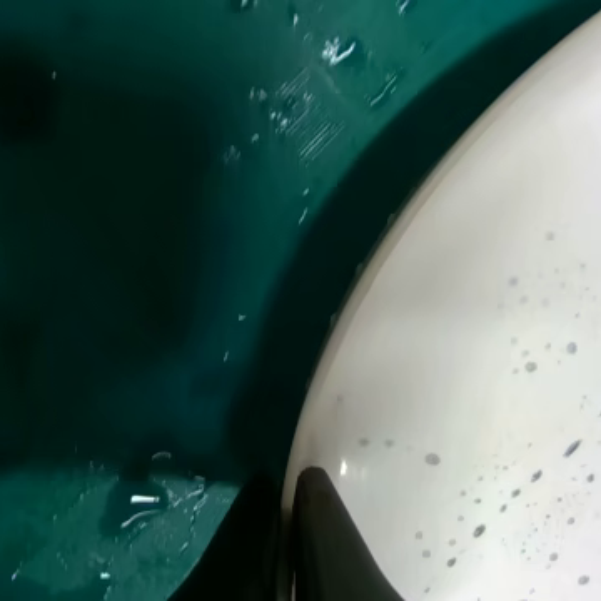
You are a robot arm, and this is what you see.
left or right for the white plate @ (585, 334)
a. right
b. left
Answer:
a
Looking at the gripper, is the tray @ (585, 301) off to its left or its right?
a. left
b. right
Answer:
b
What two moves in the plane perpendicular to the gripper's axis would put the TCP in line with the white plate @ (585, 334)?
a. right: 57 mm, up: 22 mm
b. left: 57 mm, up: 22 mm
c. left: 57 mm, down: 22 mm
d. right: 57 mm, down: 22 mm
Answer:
a
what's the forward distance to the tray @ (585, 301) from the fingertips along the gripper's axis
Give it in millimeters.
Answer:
18 mm.
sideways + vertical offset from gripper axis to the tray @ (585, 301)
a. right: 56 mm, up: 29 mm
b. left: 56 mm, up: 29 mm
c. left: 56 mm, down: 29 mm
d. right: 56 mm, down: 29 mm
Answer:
a
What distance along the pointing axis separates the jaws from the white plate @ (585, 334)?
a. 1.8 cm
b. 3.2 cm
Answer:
a
